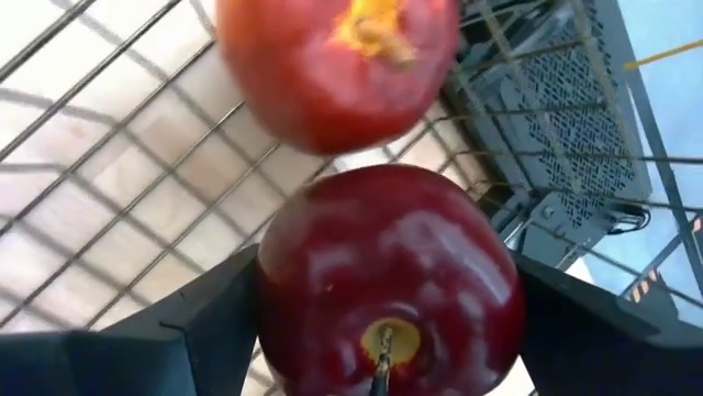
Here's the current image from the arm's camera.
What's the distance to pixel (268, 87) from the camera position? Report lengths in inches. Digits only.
3.9
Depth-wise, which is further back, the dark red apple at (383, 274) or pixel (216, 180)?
pixel (216, 180)
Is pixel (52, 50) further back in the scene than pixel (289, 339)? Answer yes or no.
yes
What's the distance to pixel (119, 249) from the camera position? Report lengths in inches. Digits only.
6.3
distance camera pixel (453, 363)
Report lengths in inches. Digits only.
3.0
